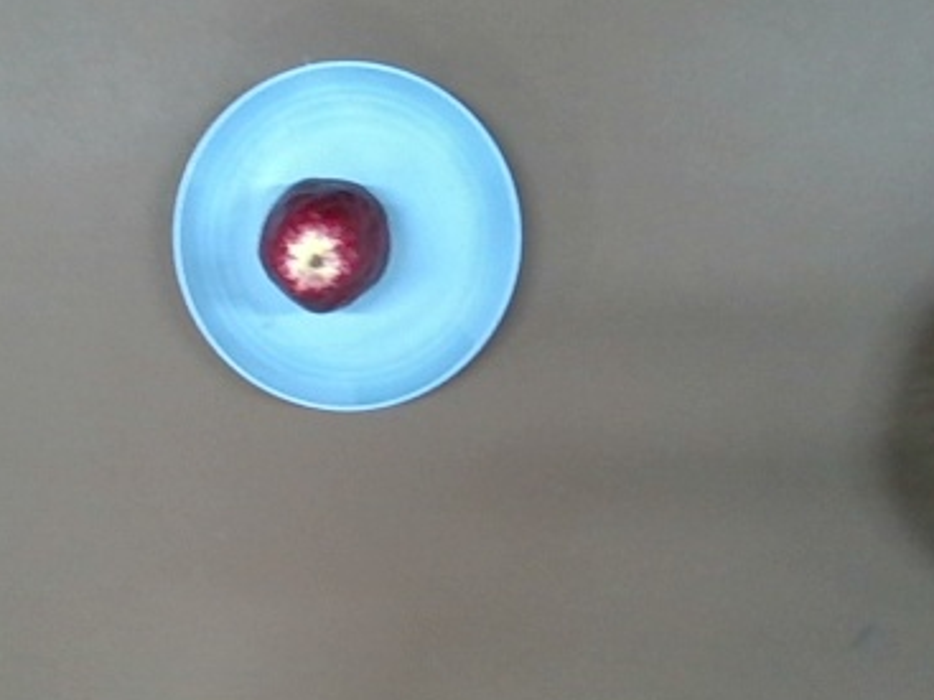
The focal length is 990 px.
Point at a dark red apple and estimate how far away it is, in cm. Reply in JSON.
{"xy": [327, 240], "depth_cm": 51.2}
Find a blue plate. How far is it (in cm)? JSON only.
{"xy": [372, 126], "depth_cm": 57.1}
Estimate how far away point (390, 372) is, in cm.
59.2
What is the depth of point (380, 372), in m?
0.593
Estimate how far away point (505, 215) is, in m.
0.566
